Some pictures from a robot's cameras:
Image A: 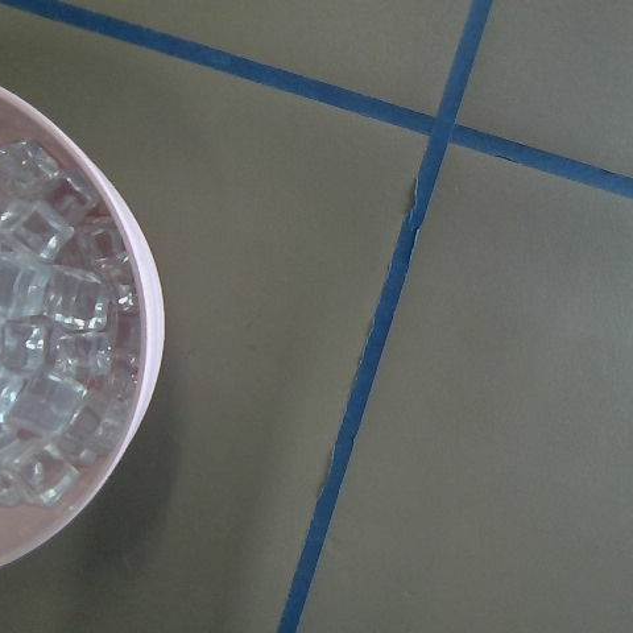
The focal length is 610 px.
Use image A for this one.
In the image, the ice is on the left.
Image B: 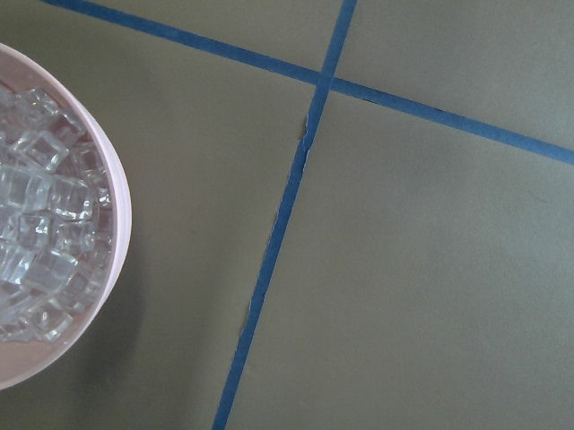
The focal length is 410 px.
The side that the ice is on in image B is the left.
